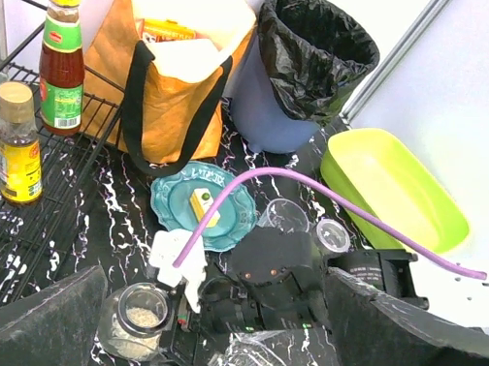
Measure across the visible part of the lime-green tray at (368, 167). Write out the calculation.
Real span ≈ 38.9 cm
Edges: (329, 141), (469, 230)
Span in pixels = √((469 - 329)² + (230 - 141)²) = 166 px
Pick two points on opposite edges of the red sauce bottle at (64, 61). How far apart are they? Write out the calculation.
Real span ≈ 4.9 cm
Edges: (40, 61), (82, 61)
Span in pixels = 82 - 40 = 42 px
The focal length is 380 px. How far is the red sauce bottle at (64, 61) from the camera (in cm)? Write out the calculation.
Depth = focal length · real span / span in pixels = 380 · 4.9 / 42 = 44.3 cm
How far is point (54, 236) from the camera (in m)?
0.589
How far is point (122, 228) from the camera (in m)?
0.639
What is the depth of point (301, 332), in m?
0.651
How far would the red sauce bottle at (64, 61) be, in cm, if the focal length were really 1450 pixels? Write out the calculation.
Depth = focal length · real span / span in pixels = 1450 · 4.9 / 42 = 169.2 cm
